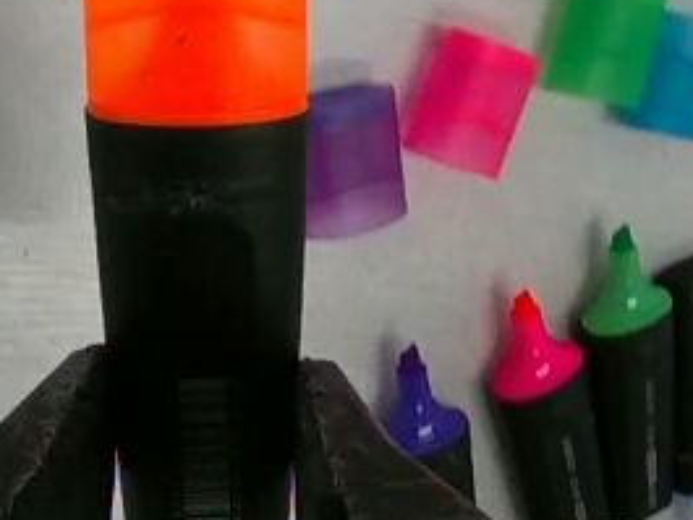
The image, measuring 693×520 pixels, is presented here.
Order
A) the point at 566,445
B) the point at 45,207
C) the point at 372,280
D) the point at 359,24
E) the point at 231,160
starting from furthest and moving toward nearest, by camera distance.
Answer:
the point at 566,445 → the point at 372,280 → the point at 359,24 → the point at 45,207 → the point at 231,160

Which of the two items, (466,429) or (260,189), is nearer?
(260,189)

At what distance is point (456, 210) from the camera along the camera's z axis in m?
0.264

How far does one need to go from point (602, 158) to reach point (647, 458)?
0.300ft

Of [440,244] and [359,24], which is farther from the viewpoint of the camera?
[440,244]

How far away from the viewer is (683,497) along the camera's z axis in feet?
1.123

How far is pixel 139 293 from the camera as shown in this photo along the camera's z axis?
12.7cm

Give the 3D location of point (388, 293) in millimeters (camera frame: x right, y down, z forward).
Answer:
(10, 9, 262)

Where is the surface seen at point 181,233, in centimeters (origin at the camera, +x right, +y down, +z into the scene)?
(-2.0, -0.3, 12.4)

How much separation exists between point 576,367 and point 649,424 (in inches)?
1.52

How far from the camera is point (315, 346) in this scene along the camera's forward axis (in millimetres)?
257

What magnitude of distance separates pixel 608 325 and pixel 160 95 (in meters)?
0.194

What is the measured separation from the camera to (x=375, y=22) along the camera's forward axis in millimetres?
236

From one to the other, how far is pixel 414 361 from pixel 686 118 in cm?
9.4

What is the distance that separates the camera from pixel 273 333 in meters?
0.135

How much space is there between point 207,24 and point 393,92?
0.122 metres

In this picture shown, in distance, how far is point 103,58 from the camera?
117 millimetres

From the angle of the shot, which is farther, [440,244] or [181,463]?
[440,244]

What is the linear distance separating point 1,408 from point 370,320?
9.3 cm

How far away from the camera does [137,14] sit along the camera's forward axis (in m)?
0.114

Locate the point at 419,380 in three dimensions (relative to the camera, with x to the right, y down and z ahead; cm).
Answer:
(1.8, 3.0, 26.1)

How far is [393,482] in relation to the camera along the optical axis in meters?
0.097

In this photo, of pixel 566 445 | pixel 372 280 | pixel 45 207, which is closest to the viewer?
pixel 45 207
